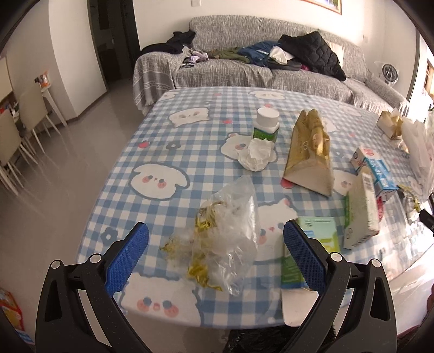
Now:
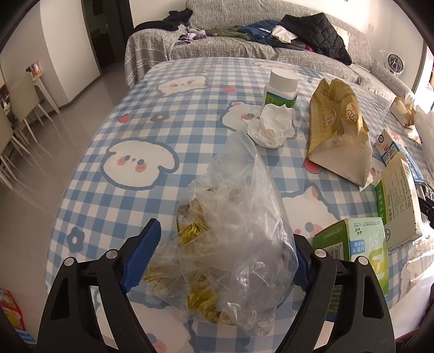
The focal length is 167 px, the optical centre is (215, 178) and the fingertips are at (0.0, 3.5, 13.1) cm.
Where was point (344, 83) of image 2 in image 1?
[315, 115]
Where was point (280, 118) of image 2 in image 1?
[261, 149]
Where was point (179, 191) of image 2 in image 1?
[190, 201]
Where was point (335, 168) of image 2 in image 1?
[305, 184]
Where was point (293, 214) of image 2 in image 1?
[269, 217]
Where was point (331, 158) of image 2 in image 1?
[302, 177]
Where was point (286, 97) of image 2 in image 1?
[268, 132]
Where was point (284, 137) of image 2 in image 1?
[264, 163]
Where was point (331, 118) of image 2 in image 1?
[306, 144]
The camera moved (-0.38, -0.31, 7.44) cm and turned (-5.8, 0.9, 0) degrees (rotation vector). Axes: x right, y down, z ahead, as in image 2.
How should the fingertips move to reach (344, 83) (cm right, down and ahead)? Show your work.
Same point in image 1: (315, 115)
Lens distortion: too large to triangulate
Depth ≈ 13.9 cm
Right of the camera ≈ 16.4 cm
Down from the camera ≈ -12.1 cm
Offset = (right, down, depth) − fingertips = (16.4, -12.1, 13.9) − (0.0, 3.5, 13.1) = (16.4, -15.6, 0.8) cm
Would the fingertips close on that exact spot? no
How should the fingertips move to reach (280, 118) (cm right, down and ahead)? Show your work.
Same point in image 1: (261, 149)
Lens distortion: too large to triangulate
Depth ≈ 16.2 cm
Right of the camera ≈ 6.9 cm
Down from the camera ≈ -6.4 cm
Offset = (right, down, depth) − fingertips = (6.9, -6.4, 16.2) − (0.0, 3.5, 13.1) = (6.9, -9.9, 3.1) cm
Would the fingertips close on that exact spot? no
